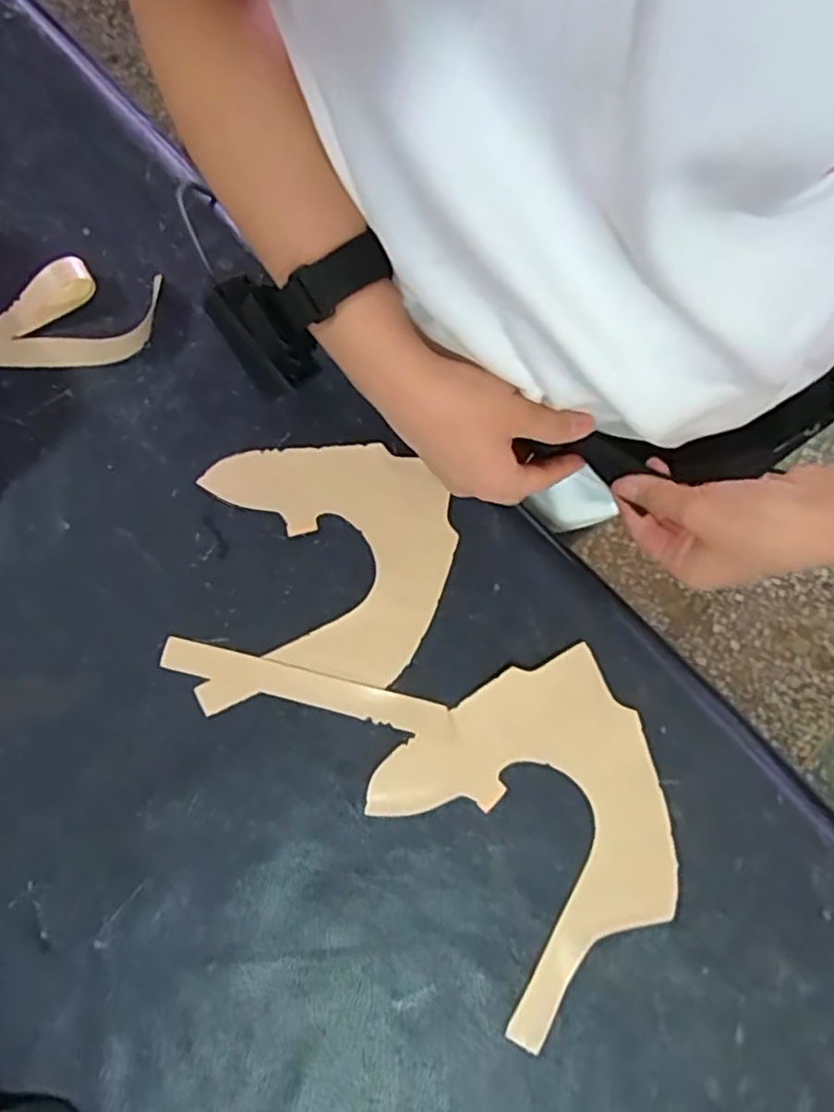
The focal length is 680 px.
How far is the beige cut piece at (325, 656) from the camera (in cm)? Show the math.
Endpoints: (167, 641), (423, 639)
True size ~ 16.1 cm
Apparent size = sqrt((423 - 167)**2 + (641 - 639)**2) = 256 px
Distance from the camera = focal length * true size / apparent size = 680 * 16.1 / 256 = 42.8 cm
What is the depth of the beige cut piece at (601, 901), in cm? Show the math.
Endpoints: (383, 760), (550, 1032)
True size ~ 18.4 cm
Apparent size = sqrt((550 - 383)**2 + (1032 - 760)**2) = 319 px
Distance from the camera = focal length * true size / apparent size = 680 * 18.4 / 319 = 39.2 cm
